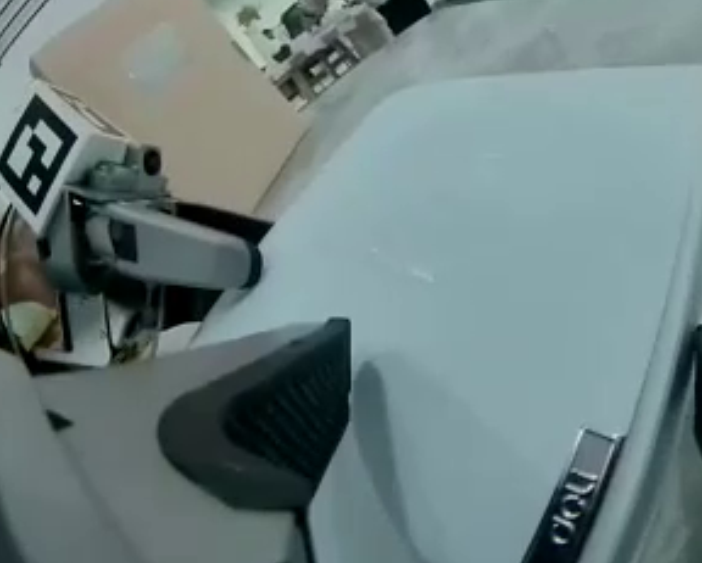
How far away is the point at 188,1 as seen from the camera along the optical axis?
0.444 meters

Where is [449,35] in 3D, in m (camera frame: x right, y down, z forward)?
(0.124, -0.366, 0.461)

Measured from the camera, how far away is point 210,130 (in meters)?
0.493

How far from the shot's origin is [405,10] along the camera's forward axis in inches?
59.87

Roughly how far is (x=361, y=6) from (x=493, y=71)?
149.0 centimetres

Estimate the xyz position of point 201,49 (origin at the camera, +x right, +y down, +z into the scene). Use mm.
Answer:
(-230, -289, 467)

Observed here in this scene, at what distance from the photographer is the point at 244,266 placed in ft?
0.699

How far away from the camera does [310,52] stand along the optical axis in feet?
4.841

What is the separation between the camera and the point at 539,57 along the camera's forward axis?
10.87 inches

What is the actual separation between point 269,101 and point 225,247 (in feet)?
1.411

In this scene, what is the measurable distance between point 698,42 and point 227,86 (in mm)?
569

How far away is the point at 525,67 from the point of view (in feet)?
0.929

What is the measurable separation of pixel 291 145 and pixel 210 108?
0.436 feet

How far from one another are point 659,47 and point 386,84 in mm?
398

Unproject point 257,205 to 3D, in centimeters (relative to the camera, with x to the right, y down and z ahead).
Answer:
(-13.2, -9.8, 53.7)

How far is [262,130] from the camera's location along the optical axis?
0.541 meters

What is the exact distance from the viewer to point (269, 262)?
23.6cm
